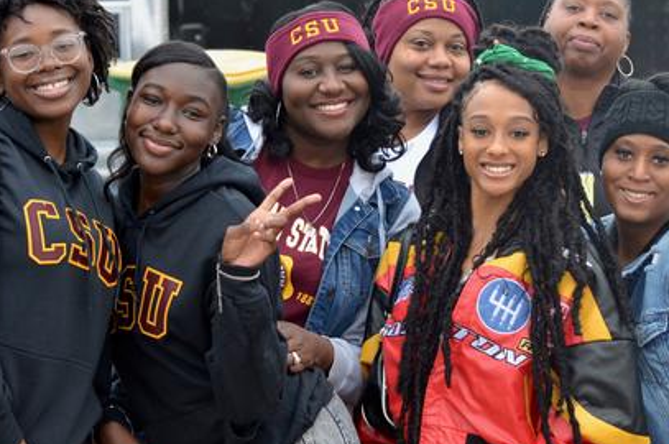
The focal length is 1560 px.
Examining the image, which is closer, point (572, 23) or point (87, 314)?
point (87, 314)

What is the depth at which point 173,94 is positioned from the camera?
3.45 metres

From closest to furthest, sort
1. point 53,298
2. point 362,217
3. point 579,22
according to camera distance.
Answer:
point 53,298 < point 362,217 < point 579,22

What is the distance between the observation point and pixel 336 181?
3.89 metres

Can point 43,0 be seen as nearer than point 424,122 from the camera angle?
Yes

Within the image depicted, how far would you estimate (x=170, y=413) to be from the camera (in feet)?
11.2

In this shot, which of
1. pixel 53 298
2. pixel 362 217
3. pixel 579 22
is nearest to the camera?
pixel 53 298

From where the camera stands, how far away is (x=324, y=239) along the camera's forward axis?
3765 mm

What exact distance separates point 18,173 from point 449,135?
106 centimetres

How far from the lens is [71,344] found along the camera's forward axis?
3.21 m

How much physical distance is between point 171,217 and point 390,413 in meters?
0.68

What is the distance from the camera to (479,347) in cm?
339

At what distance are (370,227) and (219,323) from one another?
725 mm

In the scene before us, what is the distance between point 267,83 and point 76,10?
72 cm

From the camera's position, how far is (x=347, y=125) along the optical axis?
384 cm

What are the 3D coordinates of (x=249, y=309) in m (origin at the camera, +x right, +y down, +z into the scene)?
(-0.17, 0.18, 3.15)

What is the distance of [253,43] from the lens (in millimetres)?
9461

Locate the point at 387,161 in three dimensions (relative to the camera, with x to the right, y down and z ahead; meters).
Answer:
(0.13, -0.15, 3.94)

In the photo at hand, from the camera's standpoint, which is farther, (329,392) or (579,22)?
(579,22)

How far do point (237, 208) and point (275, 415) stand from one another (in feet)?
1.50

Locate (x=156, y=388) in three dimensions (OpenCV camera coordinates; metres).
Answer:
(-0.39, 0.37, 3.41)

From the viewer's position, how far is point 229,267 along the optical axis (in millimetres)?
3167

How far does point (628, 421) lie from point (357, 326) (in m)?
0.73
